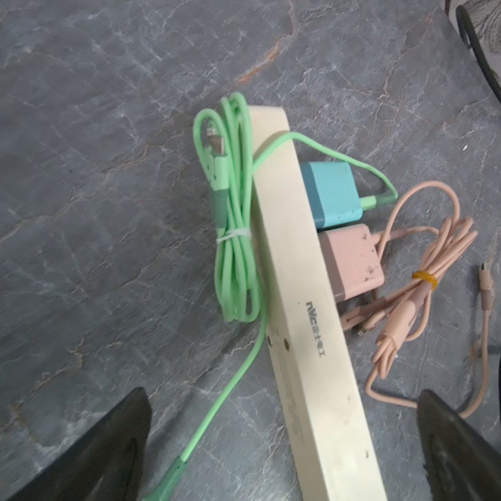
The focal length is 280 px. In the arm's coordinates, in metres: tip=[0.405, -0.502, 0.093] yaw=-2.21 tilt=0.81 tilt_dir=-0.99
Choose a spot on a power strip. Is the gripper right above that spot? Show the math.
Power strip: at (312, 304)
Spot straight below the gripper: (242, 376)
Error right in the image: about 0.021 m
Error up in the image: about 0.034 m
Image right, in the arm's axes = (cos(yaw), sin(yaw)) = (cos(-2.21), sin(-2.21)) = (-0.597, -0.803)
Image up, in the arm's axes = (-sin(yaw), cos(yaw)) = (0.803, -0.597)
Move = error right * image right + error up * image up = 0.021 * (-0.597, -0.803) + 0.034 * (0.803, -0.597) = (0.015, -0.037) m
Target = tip + move = (0.405, -0.502) + (0.015, -0.037) = (0.420, -0.539) m
Distance to move = sqrt(0.015^2 + (-0.037)^2) = 0.040 m
Lined up (within 0.02 m)? 0.040 >= 0.02, so no
